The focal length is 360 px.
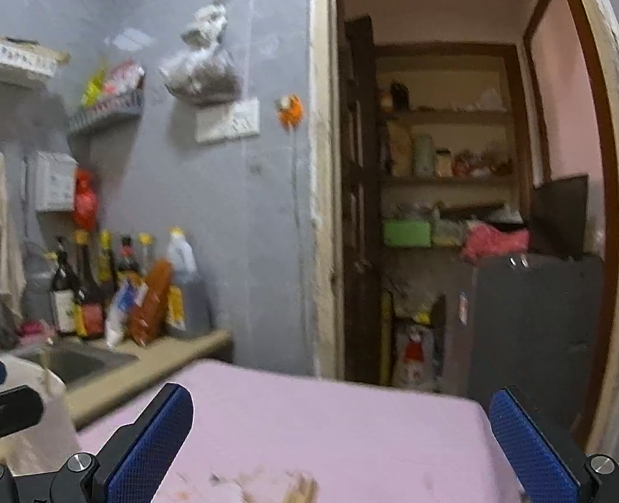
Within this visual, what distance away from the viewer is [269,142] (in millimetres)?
780

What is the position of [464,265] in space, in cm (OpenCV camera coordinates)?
(51.4, 3.9, 111.3)

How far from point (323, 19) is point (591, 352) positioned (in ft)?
4.170

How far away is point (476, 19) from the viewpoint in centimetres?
163.5

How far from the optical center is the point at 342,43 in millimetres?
873

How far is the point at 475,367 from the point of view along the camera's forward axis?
0.988 meters

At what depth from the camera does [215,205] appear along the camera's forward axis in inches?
32.68

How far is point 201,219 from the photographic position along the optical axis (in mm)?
845

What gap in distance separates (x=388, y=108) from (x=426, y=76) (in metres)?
0.348

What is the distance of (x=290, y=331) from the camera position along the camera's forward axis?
79.4 centimetres

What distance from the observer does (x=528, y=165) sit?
1.609 metres

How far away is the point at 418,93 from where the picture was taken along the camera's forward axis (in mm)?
1920

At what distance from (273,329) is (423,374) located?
1079mm

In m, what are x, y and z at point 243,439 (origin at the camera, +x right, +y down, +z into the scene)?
(-0.080, 0.216, 0.369)

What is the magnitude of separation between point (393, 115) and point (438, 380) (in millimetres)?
1462

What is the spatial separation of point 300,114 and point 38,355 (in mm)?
851

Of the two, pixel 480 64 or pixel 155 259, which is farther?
pixel 480 64

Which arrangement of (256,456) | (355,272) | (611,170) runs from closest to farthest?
(256,456)
(611,170)
(355,272)

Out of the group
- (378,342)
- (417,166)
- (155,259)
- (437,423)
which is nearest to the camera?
(437,423)

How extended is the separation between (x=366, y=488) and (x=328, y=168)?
625mm

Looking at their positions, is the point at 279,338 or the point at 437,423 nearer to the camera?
the point at 437,423

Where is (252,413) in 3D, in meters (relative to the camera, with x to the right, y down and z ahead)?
(-0.078, 0.210, 0.432)
